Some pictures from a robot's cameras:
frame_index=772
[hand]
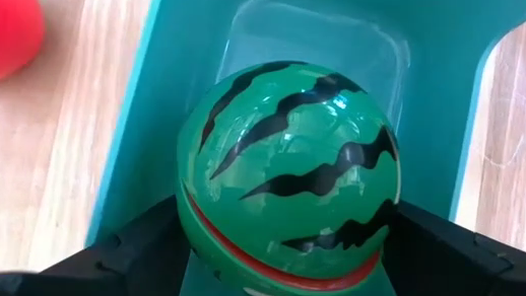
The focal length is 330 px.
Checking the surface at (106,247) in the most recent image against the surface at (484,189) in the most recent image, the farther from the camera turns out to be the surface at (484,189) in the most recent image.
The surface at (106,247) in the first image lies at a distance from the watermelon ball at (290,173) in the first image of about 4 cm.
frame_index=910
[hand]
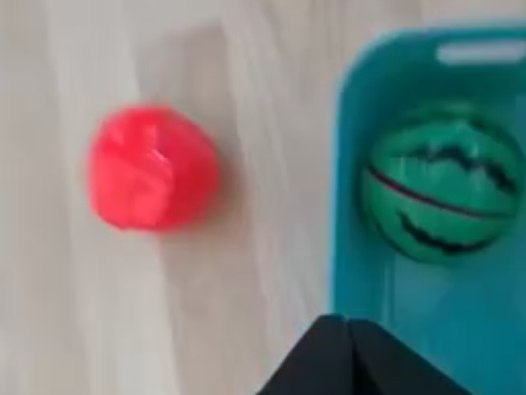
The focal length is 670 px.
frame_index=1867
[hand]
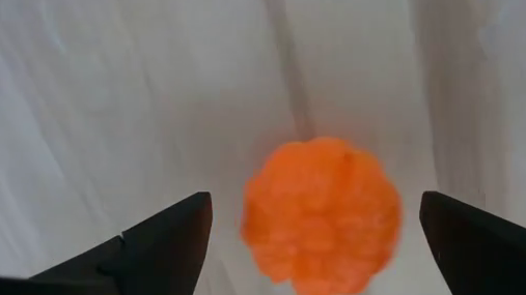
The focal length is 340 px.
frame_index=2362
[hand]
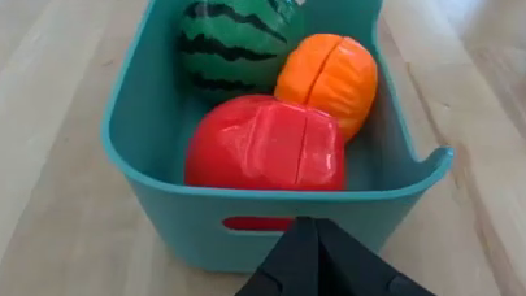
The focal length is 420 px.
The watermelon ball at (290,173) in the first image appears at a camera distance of 7 cm.
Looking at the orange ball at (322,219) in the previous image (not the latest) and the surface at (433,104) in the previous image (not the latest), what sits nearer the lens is the orange ball at (322,219) in the previous image (not the latest).
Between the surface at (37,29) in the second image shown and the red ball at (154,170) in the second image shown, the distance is 14 cm.
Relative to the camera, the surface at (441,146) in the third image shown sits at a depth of 12 cm.
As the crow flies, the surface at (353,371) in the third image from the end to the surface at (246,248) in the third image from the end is 22 cm.
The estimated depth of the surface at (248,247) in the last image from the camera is 13 cm.
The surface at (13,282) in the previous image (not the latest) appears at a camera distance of 4 cm.
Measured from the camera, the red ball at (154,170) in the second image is 27 cm away.
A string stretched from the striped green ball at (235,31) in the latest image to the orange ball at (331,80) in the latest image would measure 5 cm.
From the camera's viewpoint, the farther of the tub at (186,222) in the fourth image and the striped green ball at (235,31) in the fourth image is the striped green ball.
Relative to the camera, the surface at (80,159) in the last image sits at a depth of 19 cm.
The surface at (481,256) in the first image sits 6 cm from the camera.
